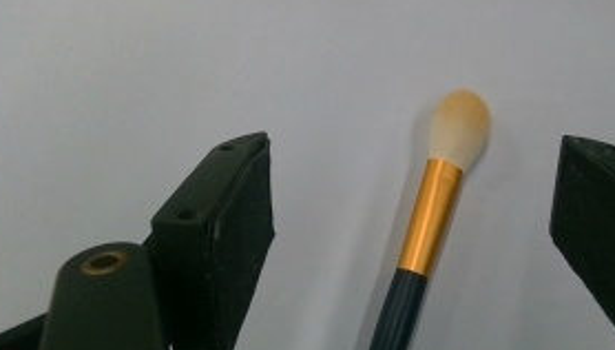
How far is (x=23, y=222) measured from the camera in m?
0.210

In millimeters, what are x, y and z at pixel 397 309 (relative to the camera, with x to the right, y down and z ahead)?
(33, 48, 171)

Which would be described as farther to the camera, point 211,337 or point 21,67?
point 21,67

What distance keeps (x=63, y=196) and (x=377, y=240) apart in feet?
0.434

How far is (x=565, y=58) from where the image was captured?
8.35 inches

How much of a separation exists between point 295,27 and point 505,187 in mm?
122

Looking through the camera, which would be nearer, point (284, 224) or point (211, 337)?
point (211, 337)

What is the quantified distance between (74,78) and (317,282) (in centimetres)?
14.6

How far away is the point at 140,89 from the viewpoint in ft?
0.742

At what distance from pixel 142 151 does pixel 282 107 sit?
63 mm

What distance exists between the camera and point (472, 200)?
0.194 m

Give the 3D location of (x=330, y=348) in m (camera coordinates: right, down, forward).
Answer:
(0.009, 0.065, 0.181)

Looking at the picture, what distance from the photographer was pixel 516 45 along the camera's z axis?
21.7cm

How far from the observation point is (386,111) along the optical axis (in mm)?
211

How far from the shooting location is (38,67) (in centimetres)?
23.5

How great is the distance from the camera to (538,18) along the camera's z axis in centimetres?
22.1

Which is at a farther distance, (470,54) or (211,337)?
(470,54)

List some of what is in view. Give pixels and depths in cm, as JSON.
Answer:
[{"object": "brush", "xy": [428, 231], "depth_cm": 17.9}]
